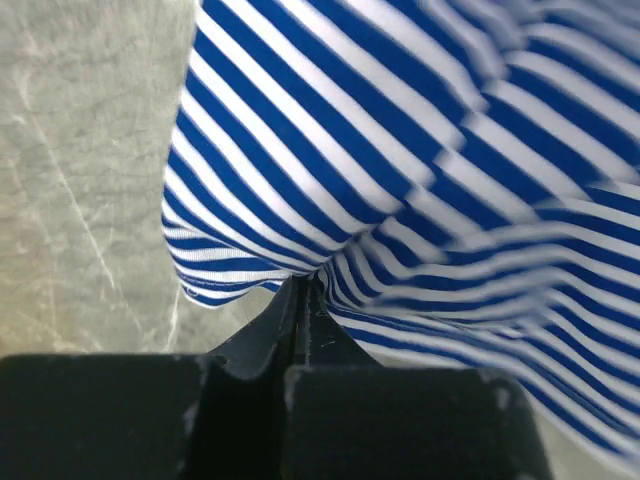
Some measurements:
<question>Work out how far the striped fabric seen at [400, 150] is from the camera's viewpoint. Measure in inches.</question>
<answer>4.8</answer>
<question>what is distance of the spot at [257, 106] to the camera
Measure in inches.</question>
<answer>4.9</answer>
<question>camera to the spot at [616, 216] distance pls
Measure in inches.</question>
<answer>5.2</answer>
